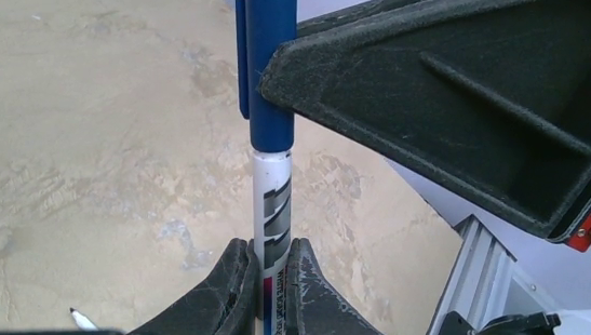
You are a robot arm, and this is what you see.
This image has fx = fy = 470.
Estimate the distance between the camera and point (285, 114). I need it in centimetres. Answer in a sentence.
Answer:
The camera depth at point (285, 114) is 11 cm.
How far from point (245, 47) is point (480, 201), in centimetres? Answer in a sentence.
Answer:
The Euclidean distance from point (480, 201) to point (245, 47) measures 7 cm.
What depth would a depth sensor at the camera report for point (480, 201), in centimetres? Answer in a sentence.
Answer:
The estimated depth of point (480, 201) from the camera is 12 cm.
Point (486, 15) is how far from the camera, in centimetres? Answer in a sentence.
Answer:
Along the camera's viewing axis, point (486, 15) is 10 cm out.
Quick one: depth of point (297, 320), in centimetres? Answer in a sentence.
Answer:
The camera depth at point (297, 320) is 8 cm.
how far away is point (245, 47) from the camera in this shot
I need it in centimetres. Answer in a sentence.
Answer:
The camera is separated from point (245, 47) by 10 cm.
Let me check the distance from point (534, 197) to point (486, 15). I need it in centimetres. Answer in a sentence.
Answer:
Going straight from point (534, 197) to point (486, 15) covers 5 cm.
What depth does the camera see point (534, 197) at, in centimetres? Answer in a sentence.
Answer:
The distance from the camera to point (534, 197) is 12 cm.
